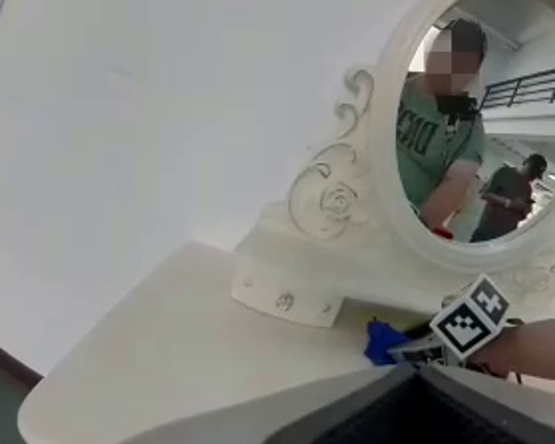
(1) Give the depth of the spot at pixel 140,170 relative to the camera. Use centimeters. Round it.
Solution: About 62cm.
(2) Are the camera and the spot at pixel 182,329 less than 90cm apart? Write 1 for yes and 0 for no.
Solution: 1
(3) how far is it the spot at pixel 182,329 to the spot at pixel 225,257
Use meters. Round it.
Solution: About 0.22m.
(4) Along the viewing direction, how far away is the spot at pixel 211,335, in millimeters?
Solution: About 424mm.
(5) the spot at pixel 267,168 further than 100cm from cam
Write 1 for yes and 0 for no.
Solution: 0
